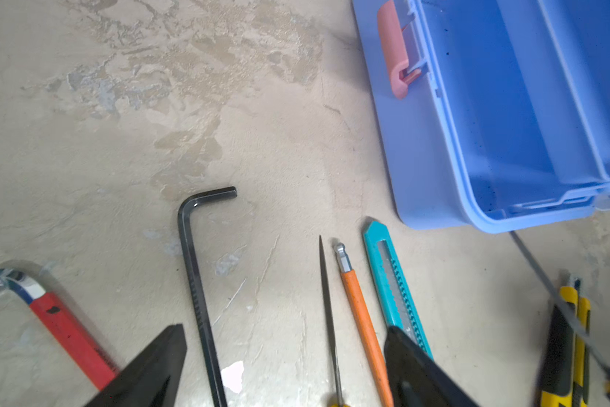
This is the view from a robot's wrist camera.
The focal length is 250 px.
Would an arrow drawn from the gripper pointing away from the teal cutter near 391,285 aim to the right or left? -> Left
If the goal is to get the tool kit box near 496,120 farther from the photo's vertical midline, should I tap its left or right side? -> Left
